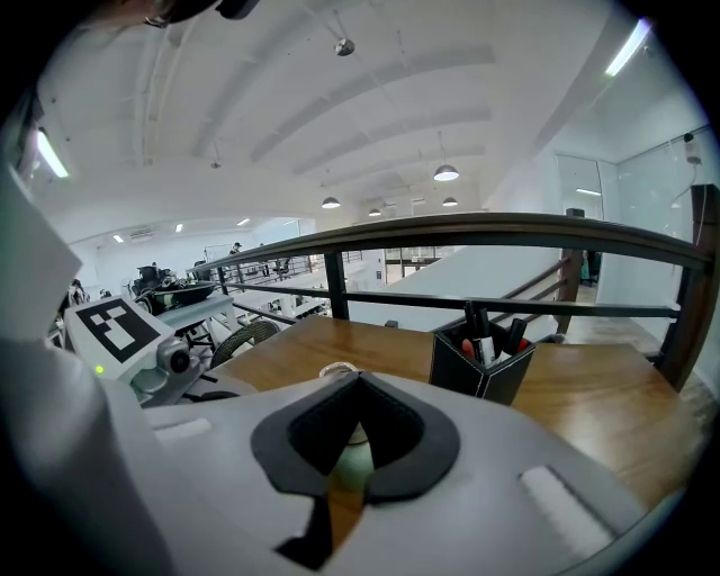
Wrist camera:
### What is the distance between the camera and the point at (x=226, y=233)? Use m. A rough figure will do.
It's about 5.17 meters away.

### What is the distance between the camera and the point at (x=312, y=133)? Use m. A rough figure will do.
It's about 2.86 meters away.

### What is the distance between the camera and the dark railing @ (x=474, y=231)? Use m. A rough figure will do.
It's about 0.35 meters away.

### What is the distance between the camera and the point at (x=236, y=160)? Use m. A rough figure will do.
It's about 3.08 meters away.

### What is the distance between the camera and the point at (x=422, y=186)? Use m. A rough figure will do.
It's about 5.11 meters away.

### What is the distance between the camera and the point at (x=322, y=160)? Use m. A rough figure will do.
It's about 3.90 meters away.

